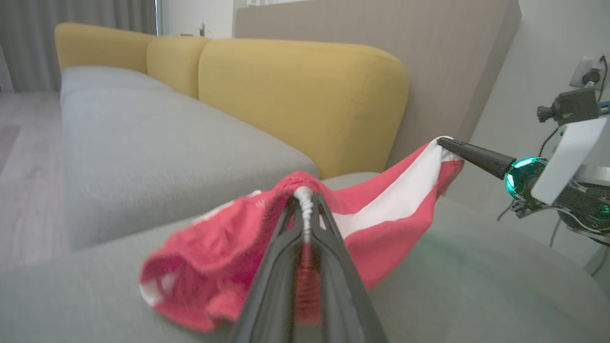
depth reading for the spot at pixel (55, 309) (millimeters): 166
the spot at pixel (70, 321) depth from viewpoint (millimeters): 160
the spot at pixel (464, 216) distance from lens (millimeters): 470
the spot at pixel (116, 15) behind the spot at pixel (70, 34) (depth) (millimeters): 689
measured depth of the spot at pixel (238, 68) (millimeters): 1032
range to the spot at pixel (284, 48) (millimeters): 845
